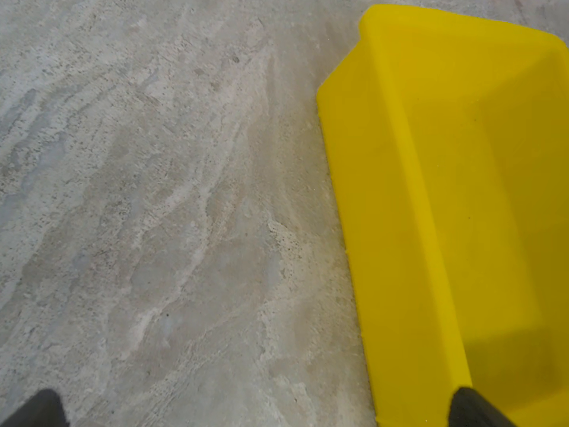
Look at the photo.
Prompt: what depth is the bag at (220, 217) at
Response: no bag in view

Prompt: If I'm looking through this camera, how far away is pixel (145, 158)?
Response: roughly 21.7 cm

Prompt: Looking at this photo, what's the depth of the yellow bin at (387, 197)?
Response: roughly 20.9 cm

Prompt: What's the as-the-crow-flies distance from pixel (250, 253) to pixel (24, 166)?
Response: roughly 12.6 cm

